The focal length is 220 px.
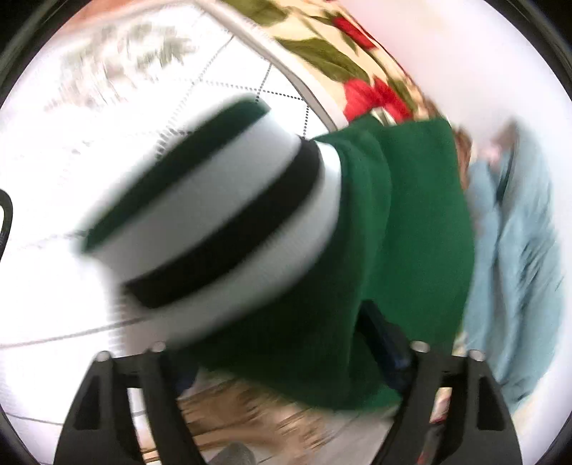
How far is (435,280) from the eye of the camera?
13.6cm

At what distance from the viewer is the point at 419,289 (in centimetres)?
13.5

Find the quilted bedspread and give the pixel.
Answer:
[125,118]

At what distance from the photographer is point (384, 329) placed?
91 millimetres

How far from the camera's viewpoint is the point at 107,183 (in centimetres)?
14.0
